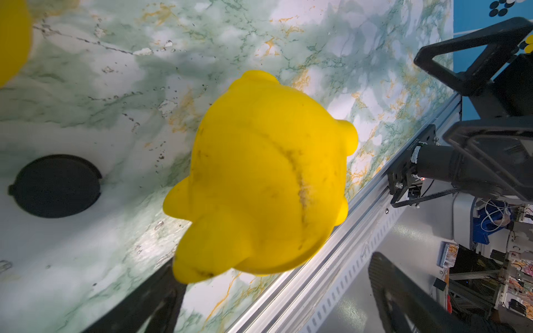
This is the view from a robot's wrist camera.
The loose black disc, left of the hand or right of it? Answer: Left
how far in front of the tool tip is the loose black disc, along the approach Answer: 2.7cm
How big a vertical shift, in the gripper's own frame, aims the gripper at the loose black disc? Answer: Up 2.5cm
